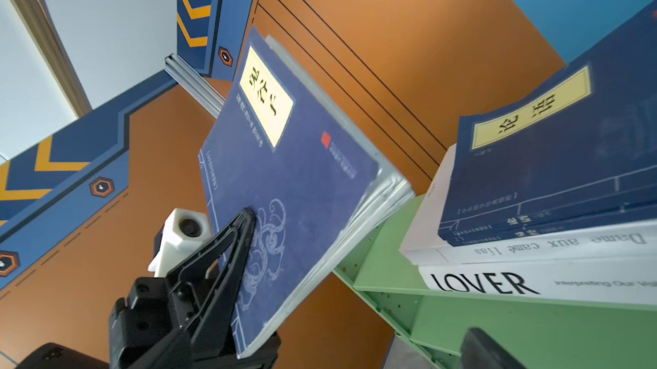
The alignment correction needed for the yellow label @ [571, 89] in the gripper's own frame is 0.181 meters right and 0.055 meters up.
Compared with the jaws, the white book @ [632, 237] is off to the right.
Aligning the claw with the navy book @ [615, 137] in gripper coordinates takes 0.162 meters right and 0.041 meters up.
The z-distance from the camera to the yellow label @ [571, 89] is 0.200 meters.
